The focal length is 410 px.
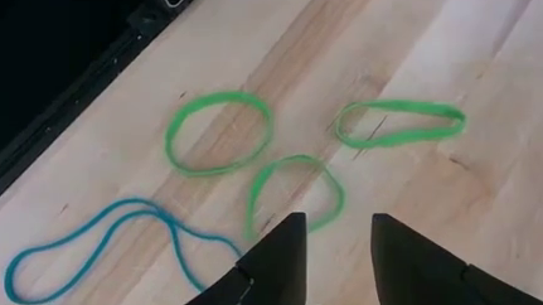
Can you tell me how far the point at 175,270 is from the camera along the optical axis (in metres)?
0.223

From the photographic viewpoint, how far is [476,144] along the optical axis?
0.234m

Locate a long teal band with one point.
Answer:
[98, 243]

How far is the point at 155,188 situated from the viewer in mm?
240

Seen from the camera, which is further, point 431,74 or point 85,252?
point 431,74

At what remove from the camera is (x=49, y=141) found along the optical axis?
25.6 cm

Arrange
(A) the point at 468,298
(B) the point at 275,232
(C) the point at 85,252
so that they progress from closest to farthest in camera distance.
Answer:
(A) the point at 468,298, (B) the point at 275,232, (C) the point at 85,252

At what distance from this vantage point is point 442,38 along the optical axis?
0.261 m

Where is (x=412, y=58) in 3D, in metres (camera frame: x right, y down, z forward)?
(0.091, -0.060, 0.258)

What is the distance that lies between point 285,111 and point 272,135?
0.057 feet

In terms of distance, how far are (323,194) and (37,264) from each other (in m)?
0.160

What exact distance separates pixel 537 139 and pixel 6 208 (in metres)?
0.311

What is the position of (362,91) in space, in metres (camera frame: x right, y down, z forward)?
(0.057, -0.038, 0.252)

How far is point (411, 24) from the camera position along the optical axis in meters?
0.267

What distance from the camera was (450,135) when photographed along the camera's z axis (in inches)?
9.34

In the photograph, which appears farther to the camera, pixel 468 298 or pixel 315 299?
pixel 315 299

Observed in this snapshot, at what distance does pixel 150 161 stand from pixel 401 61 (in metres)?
0.166

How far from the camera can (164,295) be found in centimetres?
21.9
